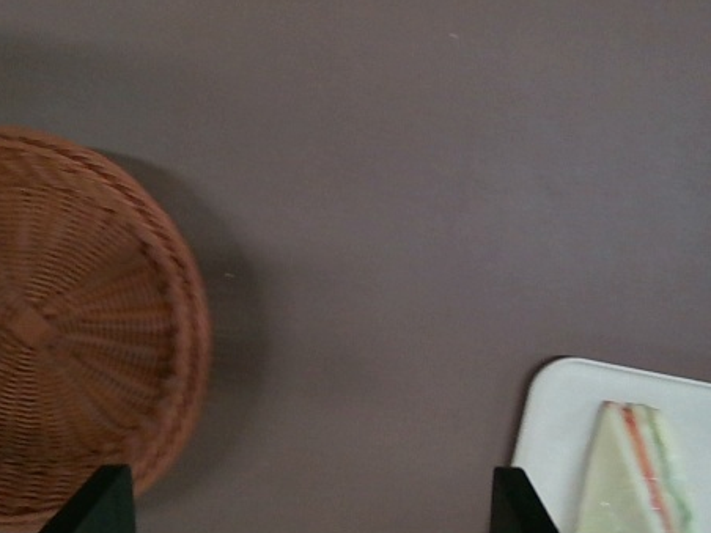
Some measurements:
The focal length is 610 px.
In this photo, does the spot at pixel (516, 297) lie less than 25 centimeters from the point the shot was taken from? no
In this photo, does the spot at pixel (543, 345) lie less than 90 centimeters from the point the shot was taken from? yes
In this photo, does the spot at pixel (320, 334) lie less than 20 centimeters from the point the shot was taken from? no
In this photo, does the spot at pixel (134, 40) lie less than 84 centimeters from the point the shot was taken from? yes
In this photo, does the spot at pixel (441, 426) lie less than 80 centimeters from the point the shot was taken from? yes
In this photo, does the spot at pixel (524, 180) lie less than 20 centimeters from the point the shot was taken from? no
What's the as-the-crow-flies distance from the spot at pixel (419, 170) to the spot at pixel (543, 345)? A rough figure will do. around 17 centimeters
